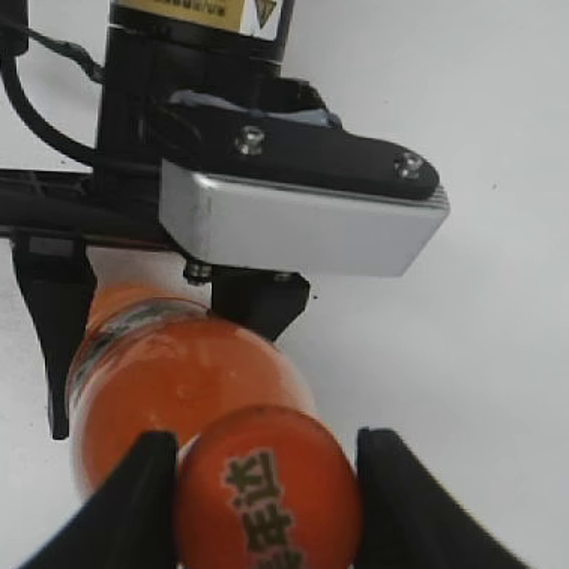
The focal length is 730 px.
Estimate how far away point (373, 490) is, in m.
0.101
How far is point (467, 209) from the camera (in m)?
0.387
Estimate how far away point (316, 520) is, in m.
0.104
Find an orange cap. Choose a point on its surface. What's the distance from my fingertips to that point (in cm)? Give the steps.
Where the fingertips would meet: at (269, 489), depth: about 12.1 cm
Orange cap: at (267, 491), depth: about 10.4 cm
Forward = object depth - fingertip depth = 10.4 - 12.1 = -1.7 cm
Right of the fingertips: about 0.0 cm
Down from the fingertips: about -0.3 cm
Distance = sqrt(forward^2 + right^2 + down^2) = sqrt((-1.7)^2 + 0.0^2 + (-0.3)^2) = 1.7 cm
